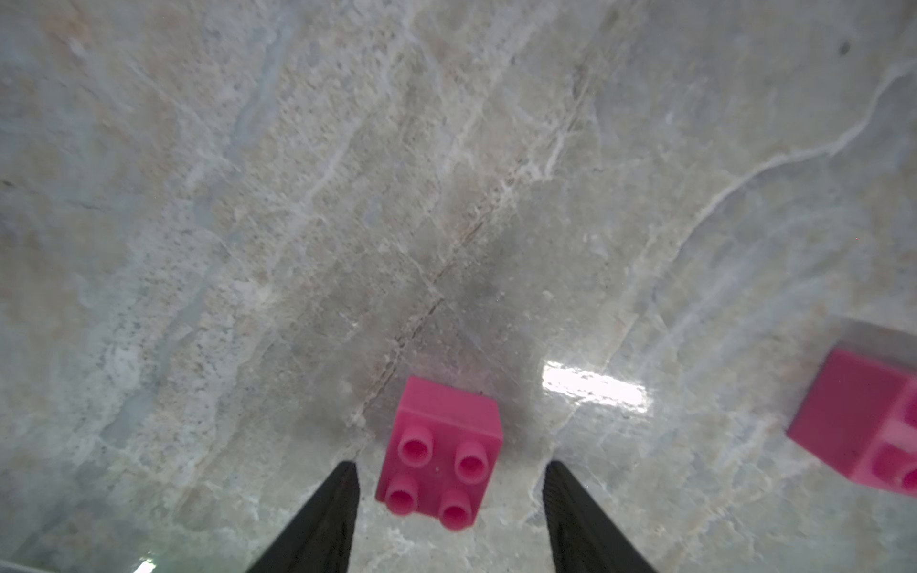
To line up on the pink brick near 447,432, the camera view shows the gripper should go up.
